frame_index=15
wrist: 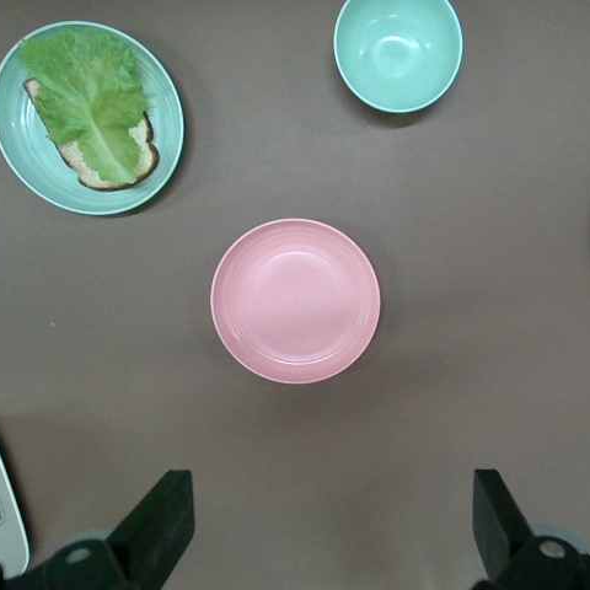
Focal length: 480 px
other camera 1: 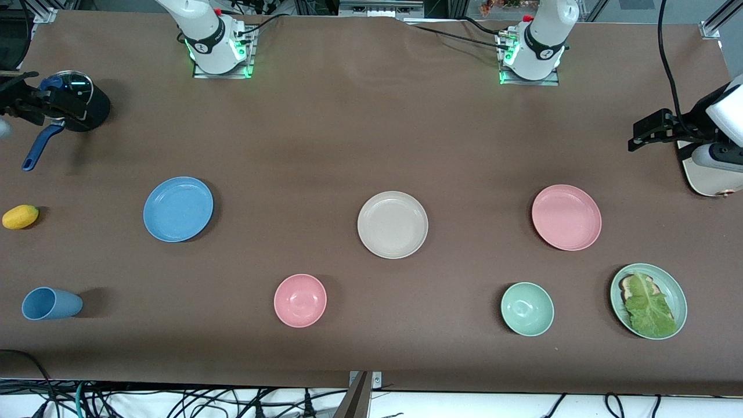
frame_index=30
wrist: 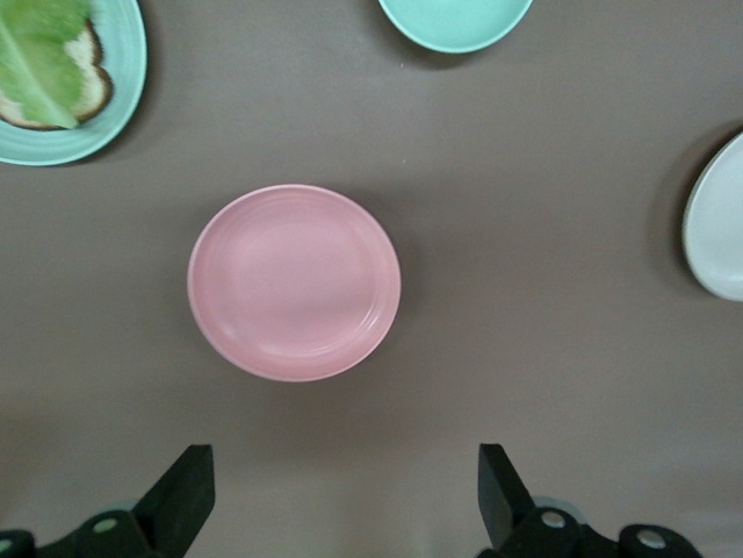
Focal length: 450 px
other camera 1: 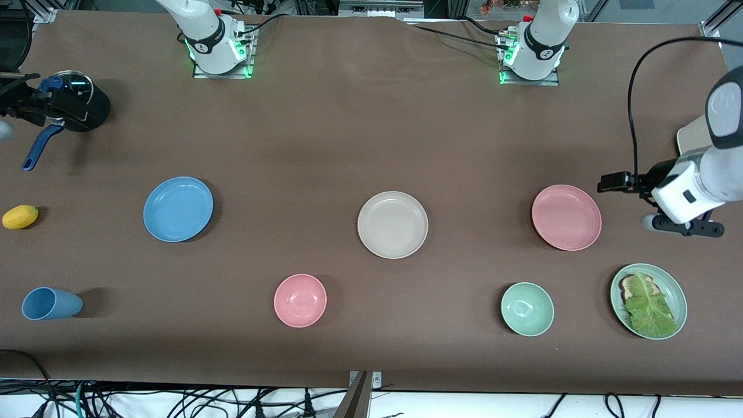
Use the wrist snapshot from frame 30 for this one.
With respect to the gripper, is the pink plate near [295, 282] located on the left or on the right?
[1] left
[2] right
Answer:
1
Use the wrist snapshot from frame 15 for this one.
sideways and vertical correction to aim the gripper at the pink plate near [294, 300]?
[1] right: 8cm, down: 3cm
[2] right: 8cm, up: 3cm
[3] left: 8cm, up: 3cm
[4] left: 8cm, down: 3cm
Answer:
3
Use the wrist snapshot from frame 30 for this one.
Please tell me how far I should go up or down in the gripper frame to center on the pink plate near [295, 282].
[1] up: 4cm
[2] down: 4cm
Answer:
1
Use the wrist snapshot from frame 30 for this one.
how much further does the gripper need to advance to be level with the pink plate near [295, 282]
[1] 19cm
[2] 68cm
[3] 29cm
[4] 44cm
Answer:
3
